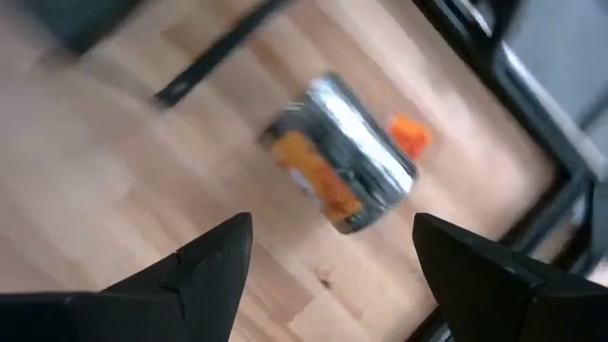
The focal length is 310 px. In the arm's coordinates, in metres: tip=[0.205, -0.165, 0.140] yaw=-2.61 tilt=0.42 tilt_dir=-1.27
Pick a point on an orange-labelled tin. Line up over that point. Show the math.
Orange-labelled tin: at (339, 180)
Going straight down, the gripper lands at: (303, 201)
Offset right in the image ≈ 0.015 m
Offset up in the image ≈ 0.016 m
Image right, in the arm's axes = (cos(yaw), sin(yaw)) = (cos(-2.61), sin(-2.61)) = (-0.862, -0.507)
Image up, in the arm's axes = (-sin(yaw), cos(yaw)) = (0.507, -0.862)
Move = offset right × image right + offset up × image up = 0.015 × (-0.862, -0.507) + 0.016 × (0.507, -0.862) = (-0.005, -0.021) m
Target = tip + move = (0.205, -0.165) + (-0.005, -0.021) = (0.200, -0.186) m
Length of the move = √((-0.005)² + (-0.021)²) = 0.022 m
Lined up before the move (within 0.02 m)? 0.022 ≥ 0.02, so no
